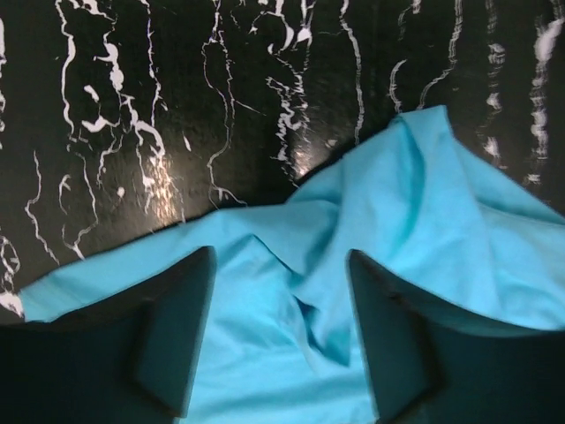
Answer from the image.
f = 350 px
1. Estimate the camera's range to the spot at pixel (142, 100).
23.1 centimeters
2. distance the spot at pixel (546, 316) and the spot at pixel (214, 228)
25.8 centimeters
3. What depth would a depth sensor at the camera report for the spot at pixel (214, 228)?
25.0 centimeters
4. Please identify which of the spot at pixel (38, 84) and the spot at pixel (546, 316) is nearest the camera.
The spot at pixel (38, 84)
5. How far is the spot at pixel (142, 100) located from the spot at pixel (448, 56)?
21.5 centimeters
